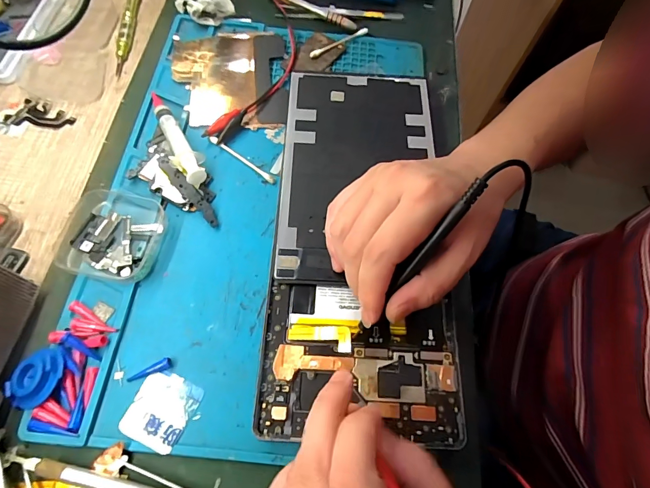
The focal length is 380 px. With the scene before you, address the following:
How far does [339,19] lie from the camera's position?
37.5 centimetres

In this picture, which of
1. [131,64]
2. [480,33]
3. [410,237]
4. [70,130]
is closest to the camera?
[410,237]

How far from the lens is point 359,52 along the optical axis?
14.43 inches

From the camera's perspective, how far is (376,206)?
22.2 cm

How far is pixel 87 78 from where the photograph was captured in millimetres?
340

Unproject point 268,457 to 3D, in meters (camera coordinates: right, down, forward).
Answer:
(-0.033, 0.126, 0.222)

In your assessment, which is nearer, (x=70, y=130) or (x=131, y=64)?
(x=70, y=130)

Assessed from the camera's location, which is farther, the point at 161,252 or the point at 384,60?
the point at 384,60

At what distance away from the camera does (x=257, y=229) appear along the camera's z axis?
0.285 metres

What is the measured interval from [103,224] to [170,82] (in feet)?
0.479

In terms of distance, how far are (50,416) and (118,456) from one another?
48mm

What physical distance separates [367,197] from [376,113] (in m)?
0.125

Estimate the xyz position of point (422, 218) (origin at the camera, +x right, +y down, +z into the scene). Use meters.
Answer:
(0.053, -0.014, 0.203)

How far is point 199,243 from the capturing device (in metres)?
0.279

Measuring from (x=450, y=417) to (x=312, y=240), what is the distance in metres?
0.145

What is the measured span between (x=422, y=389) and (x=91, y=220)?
10.10 inches

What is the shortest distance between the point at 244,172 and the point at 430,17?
0.270 meters

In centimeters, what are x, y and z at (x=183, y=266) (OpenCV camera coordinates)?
(-10.2, 1.6, 27.2)

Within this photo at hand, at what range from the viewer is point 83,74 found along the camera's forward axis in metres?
0.341

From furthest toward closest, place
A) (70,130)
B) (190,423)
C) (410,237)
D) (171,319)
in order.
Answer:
(70,130), (171,319), (190,423), (410,237)

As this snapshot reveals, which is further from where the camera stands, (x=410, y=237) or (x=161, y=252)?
(x=161, y=252)

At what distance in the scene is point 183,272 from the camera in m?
0.270

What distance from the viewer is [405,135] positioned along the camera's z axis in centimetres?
31.2
